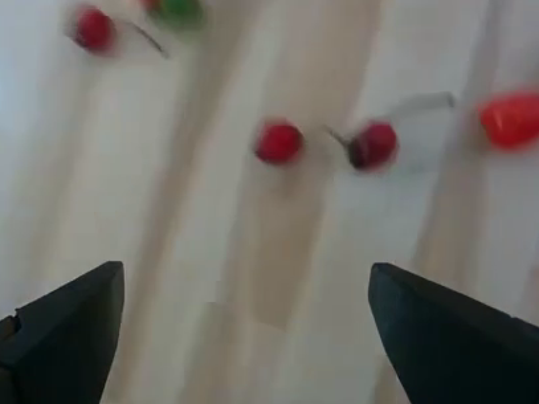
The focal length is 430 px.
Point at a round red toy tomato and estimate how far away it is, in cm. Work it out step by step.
Pixel: (518, 115)
Opposite edges: (508, 94), (528, 142)
Size in pixels = √((528 − 508)² + (142 − 94)²) = 52 px
Actual size ≈ 2.1 cm
Distance from the camera = focal length × actual size ÷ size in pixels = 430 × 2.1 ÷ 52 = 17.4 cm
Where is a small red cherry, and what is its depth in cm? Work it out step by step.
Pixel: (280, 139)
Opposite edges: (271, 163), (289, 122)
Size in pixels = √((289 − 271)² + (163 − 122)²) = 45 px
Actual size ≈ 2.1 cm
Distance from the camera = focal length × actual size ÷ size in pixels = 430 × 2.1 ÷ 45 = 20.1 cm
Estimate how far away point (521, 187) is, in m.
0.186
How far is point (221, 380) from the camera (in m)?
0.217
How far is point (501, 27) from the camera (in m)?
0.190
